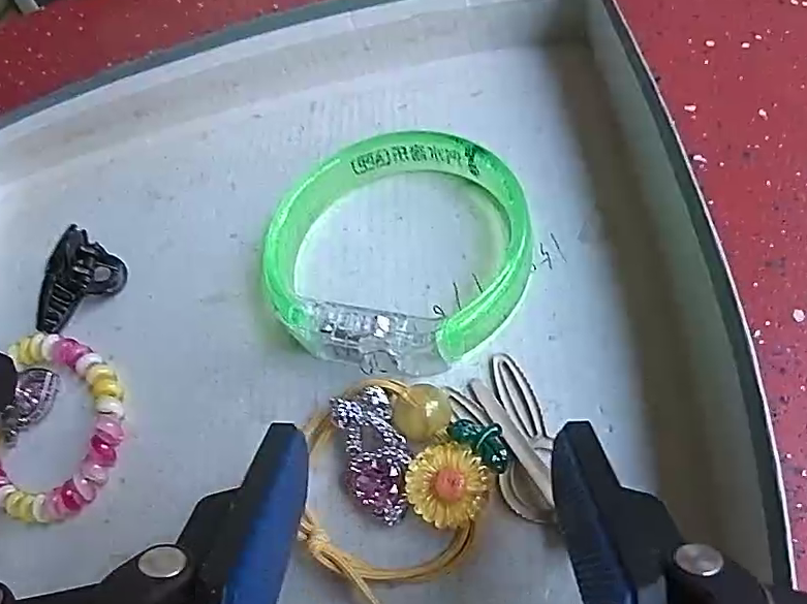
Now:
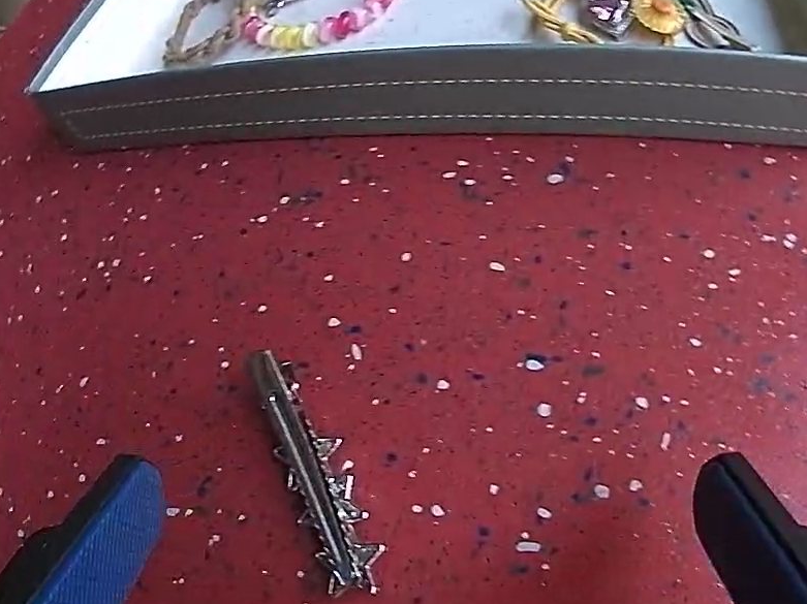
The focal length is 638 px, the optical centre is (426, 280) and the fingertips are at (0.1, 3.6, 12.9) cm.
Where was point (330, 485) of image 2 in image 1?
out of view
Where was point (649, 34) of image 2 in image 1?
[434, 533]
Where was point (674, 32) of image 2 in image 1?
[471, 518]
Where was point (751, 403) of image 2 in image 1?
out of view
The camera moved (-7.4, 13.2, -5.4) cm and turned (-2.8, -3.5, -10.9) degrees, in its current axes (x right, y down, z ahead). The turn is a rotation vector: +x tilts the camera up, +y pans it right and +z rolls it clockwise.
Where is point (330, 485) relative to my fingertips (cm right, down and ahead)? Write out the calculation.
In image 1: out of view, so can't triangulate
Depth ≈ 14.0 cm
Right of the camera ≈ -2.2 cm
Down from the camera ≈ 4.7 cm
Offset = (right, down, depth) - fingertips = (-2.2, 4.7, 14.0) - (0.1, 3.6, 12.9) = (-2.3, 1.1, 1.1) cm
Between the fingers? maybe
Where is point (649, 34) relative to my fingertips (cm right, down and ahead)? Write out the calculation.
In image 1: (434, 533)
Lens distortion: too large to triangulate
Depth ≈ 19.6 cm
Right of the camera ≈ 7.6 cm
Down from the camera ≈ -8.4 cm
Offset = (right, down, depth) - fingertips = (7.6, -8.4, 19.6) - (0.1, 3.6, 12.9) = (7.5, -12.0, 6.7) cm
Between the fingers? no
